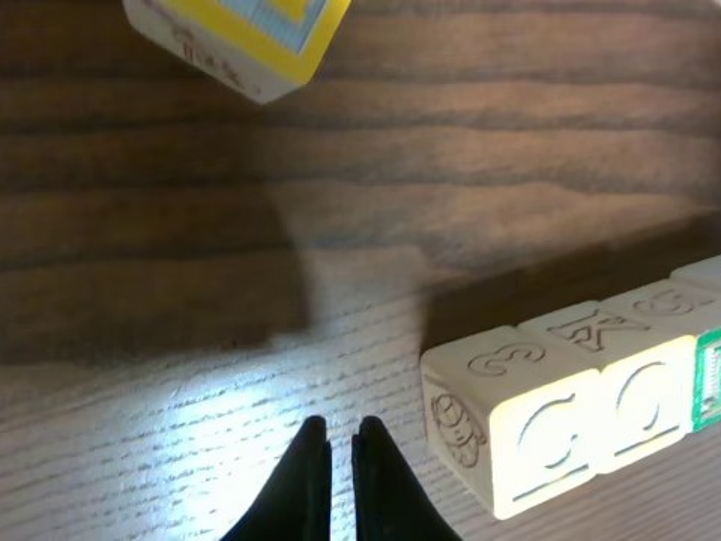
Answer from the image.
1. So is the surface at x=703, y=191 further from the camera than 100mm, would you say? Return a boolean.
True
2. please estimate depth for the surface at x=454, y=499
Roughly 145mm from the viewpoint.
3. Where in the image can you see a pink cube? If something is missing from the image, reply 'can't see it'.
can't see it
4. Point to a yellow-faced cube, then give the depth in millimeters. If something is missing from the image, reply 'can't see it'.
x=245, y=38, 68mm
